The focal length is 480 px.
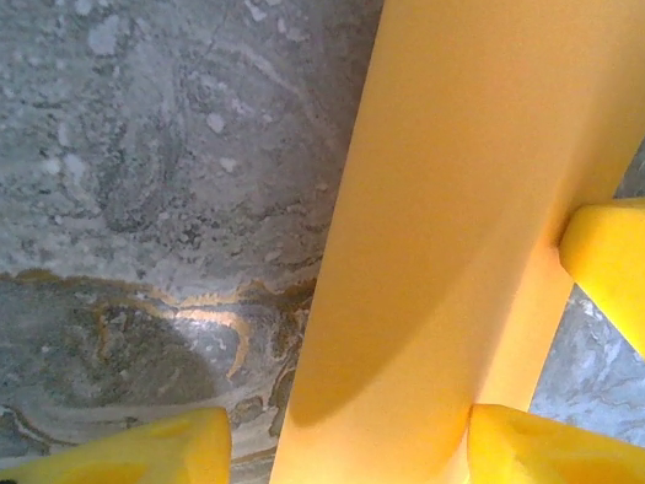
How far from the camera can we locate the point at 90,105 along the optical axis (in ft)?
0.221

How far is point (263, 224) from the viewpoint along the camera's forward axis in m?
0.085

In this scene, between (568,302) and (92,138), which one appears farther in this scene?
(568,302)

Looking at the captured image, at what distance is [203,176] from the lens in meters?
0.078

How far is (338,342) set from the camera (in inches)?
3.56

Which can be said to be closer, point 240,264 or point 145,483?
point 145,483

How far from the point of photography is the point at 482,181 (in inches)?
3.13

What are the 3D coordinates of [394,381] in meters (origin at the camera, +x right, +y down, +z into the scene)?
(0.014, 0.026, 0.089)

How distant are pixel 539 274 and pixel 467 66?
6.4 cm

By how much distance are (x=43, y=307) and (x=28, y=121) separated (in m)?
0.029

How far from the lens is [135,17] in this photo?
0.214 ft

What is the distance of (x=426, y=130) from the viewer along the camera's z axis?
0.251ft

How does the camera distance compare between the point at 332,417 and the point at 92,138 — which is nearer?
the point at 92,138

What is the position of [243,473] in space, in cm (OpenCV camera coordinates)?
(-1.8, 5.3, 10.9)

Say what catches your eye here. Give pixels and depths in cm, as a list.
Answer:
- sheet (457,202): 8.0 cm

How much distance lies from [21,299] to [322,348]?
5.1cm

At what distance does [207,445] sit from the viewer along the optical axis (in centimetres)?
8.0

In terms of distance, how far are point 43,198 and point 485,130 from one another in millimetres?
67
